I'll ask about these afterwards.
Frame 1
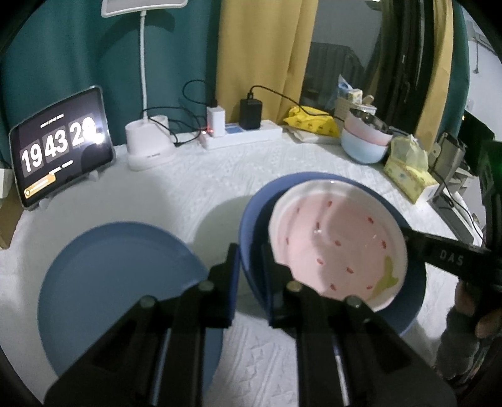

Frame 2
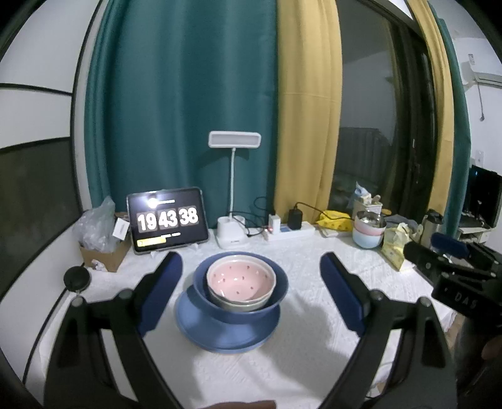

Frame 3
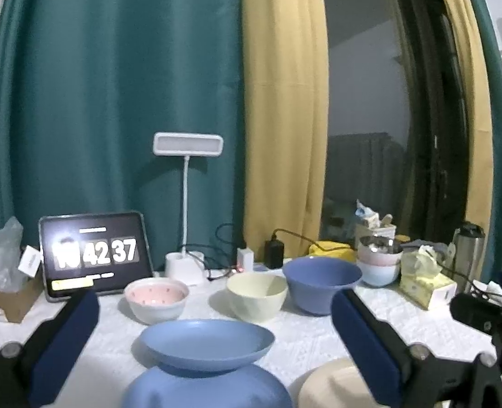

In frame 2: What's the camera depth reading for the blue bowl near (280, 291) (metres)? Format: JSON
{"answer_m": 0.308}
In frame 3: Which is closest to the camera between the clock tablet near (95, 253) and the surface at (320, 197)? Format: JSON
{"answer": "clock tablet near (95, 253)"}
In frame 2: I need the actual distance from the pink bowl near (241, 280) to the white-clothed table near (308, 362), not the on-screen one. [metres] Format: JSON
{"answer_m": 0.213}
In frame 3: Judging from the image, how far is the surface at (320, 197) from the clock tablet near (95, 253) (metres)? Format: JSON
{"answer_m": 0.588}
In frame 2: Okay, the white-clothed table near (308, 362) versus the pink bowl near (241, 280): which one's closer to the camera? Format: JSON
{"answer": "white-clothed table"}
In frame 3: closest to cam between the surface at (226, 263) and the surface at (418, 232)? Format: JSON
{"answer": "surface at (226, 263)"}
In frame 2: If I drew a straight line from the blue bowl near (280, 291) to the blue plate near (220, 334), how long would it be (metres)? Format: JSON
{"answer_m": 0.134}
